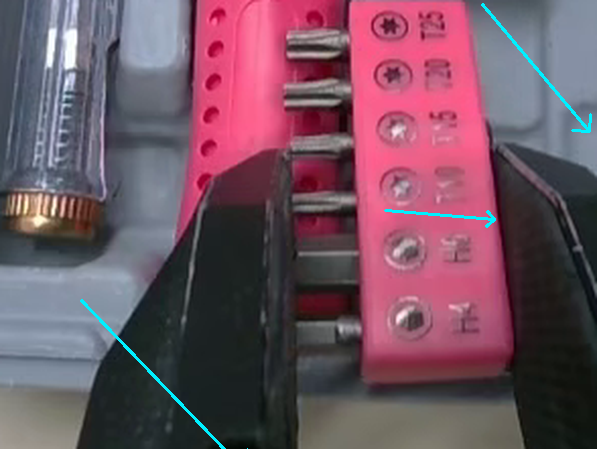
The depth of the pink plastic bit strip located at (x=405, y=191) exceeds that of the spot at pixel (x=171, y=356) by 2.7 centimeters.
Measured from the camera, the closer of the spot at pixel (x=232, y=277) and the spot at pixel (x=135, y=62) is the spot at pixel (x=232, y=277).
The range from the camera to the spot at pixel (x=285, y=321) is 7.4 centimeters.
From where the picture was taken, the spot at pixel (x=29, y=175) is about 11.1 centimeters away.
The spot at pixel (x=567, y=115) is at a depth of 11.7 centimeters.
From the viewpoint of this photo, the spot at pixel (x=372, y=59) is 10.2 centimeters away.
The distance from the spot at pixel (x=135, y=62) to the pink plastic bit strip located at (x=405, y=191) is 4.8 centimeters.
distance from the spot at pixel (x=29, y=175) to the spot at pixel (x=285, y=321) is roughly 5.3 centimeters
